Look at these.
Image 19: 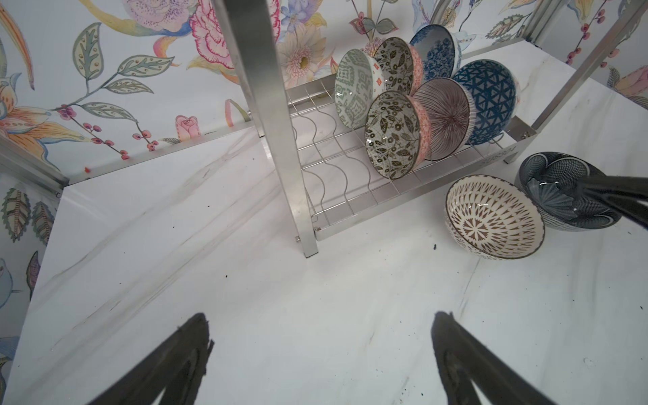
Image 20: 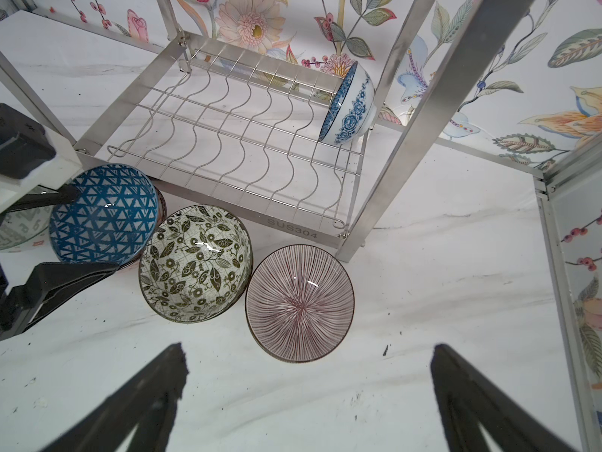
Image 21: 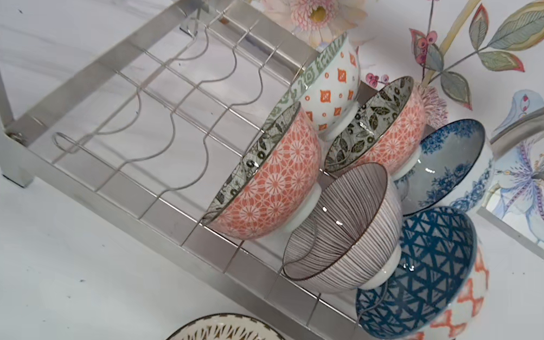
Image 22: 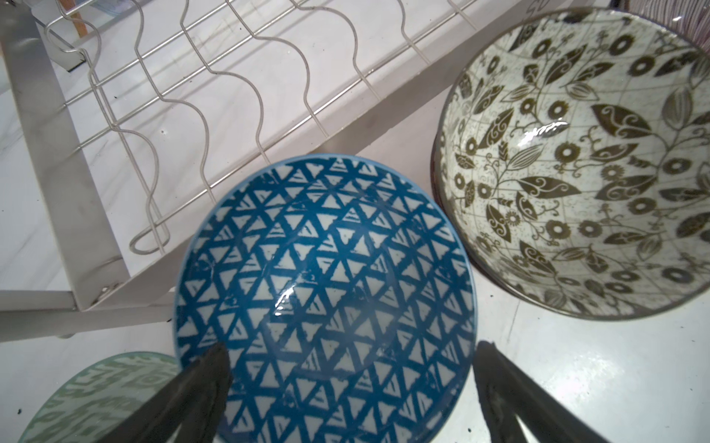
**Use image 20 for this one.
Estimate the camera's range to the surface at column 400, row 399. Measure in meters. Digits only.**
0.301

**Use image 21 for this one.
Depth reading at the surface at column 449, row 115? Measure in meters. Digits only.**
0.484

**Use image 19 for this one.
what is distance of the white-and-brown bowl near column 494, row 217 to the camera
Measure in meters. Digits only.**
0.330

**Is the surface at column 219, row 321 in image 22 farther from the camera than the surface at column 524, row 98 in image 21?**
Nope.

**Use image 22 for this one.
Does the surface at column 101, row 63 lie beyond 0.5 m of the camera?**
Nope.

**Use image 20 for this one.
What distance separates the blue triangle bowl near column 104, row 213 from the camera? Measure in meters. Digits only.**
0.307

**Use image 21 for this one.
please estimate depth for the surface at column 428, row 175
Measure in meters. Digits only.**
0.406

